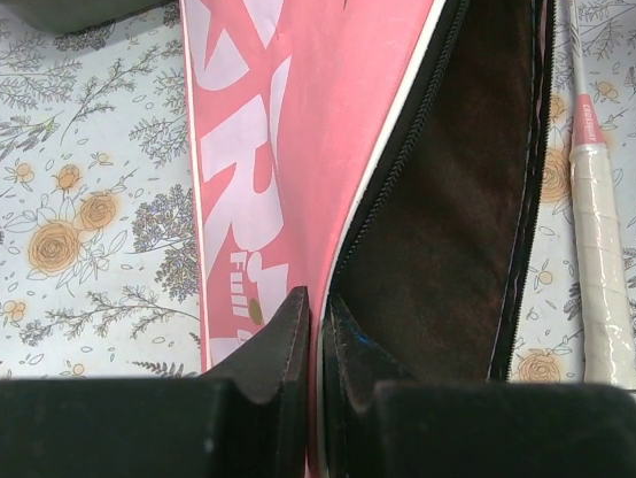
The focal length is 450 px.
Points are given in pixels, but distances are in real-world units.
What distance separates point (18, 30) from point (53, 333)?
266 millimetres

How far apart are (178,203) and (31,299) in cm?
12.5

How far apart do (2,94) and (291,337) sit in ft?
1.302

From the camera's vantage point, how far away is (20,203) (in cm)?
34.4

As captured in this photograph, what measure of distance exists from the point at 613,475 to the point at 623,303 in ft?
0.997

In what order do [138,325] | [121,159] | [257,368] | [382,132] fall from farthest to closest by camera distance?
[121,159], [138,325], [382,132], [257,368]

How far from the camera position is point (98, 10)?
0.361m

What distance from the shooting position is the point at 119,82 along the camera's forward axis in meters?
0.368

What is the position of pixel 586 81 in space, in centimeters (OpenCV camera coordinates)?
(20.7, -12.2, 34.5)

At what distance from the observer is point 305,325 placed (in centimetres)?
11.4

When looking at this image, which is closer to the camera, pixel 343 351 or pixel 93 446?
pixel 93 446

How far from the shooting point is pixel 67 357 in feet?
1.019

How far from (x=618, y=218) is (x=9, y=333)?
428 mm

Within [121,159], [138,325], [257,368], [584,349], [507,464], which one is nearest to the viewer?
[507,464]

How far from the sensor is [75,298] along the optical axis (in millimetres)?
322

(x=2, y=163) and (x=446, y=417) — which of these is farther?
(x=2, y=163)

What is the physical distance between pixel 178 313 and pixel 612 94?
0.362m

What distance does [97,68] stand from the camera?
0.374 m

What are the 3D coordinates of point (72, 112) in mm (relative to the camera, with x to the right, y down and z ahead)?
(-198, -102, 363)

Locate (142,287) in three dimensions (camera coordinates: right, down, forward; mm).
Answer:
(-125, 35, 321)

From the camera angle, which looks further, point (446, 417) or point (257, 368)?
point (257, 368)

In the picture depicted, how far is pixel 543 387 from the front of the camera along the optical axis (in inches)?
1.32

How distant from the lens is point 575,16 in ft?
1.168
